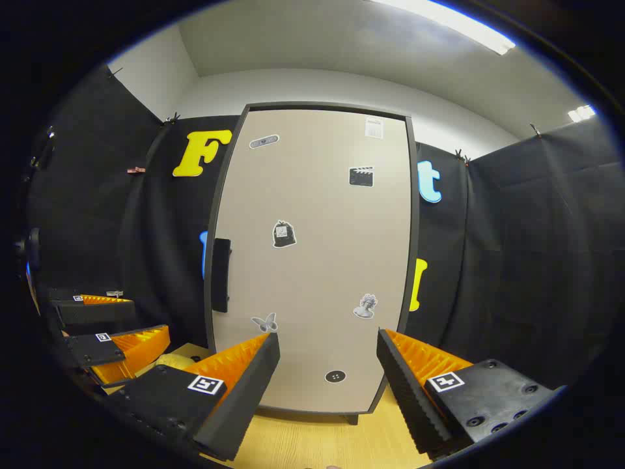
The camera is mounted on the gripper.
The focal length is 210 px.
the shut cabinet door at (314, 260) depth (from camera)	35cm
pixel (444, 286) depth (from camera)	88cm
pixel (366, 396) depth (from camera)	31cm
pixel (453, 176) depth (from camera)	96cm
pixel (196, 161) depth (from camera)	89cm
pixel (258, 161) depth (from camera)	38cm
